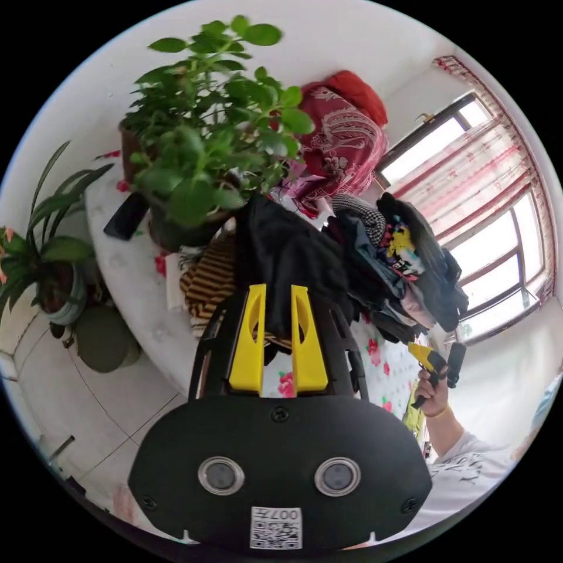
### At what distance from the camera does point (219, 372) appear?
About 6.2 centimetres.

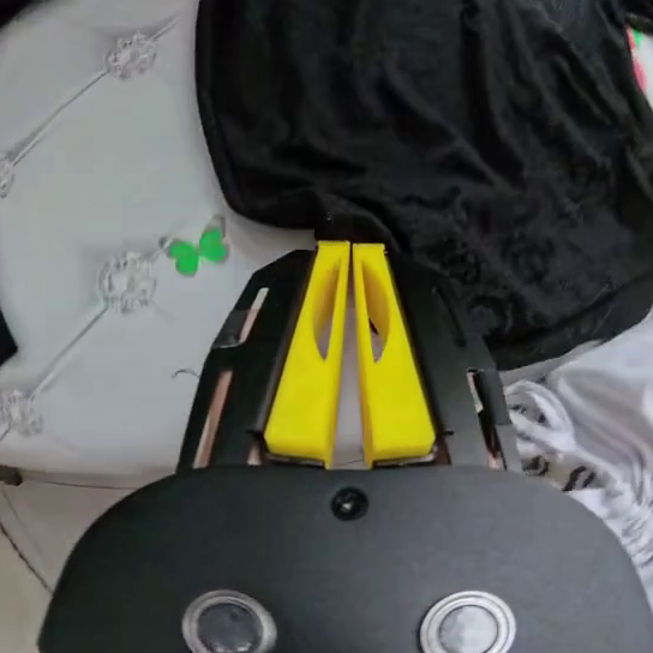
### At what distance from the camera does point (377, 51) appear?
About 14.7 centimetres.

